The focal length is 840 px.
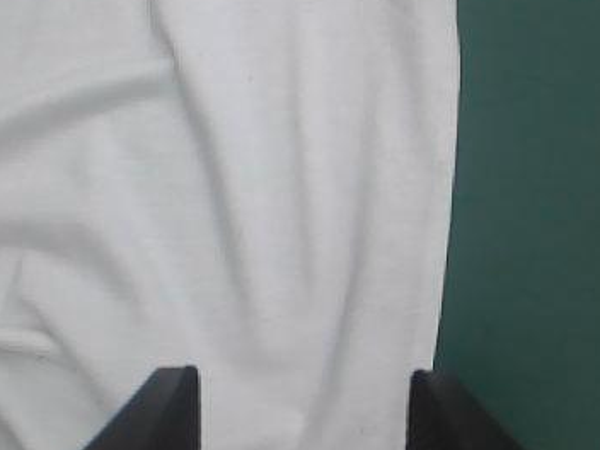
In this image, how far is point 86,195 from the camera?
1.227ft

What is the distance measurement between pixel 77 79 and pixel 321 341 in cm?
16.4

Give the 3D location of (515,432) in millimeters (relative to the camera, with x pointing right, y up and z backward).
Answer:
(85, -82, -337)

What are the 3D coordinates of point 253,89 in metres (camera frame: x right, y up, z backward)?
(-0.021, 0.060, -0.370)

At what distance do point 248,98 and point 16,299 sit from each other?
135mm

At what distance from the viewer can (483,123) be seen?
357 millimetres

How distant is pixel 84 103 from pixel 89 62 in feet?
0.065

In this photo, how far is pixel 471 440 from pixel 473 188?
10.43 inches

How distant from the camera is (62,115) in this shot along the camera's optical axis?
1.260ft

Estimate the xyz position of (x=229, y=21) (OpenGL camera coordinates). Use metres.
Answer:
(-0.032, 0.092, -0.378)

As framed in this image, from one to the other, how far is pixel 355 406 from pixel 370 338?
0.092 feet

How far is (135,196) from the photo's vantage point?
37.0 centimetres

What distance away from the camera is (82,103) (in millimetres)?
384

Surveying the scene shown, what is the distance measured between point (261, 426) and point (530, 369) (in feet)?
0.367

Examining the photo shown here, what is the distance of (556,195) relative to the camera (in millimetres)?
348

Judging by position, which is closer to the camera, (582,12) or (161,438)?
(161,438)

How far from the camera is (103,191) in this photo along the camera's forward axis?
373 mm

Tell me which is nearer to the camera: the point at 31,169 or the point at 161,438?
the point at 161,438

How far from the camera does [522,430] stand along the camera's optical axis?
33.6cm

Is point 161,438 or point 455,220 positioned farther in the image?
point 455,220

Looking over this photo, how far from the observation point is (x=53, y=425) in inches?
14.38
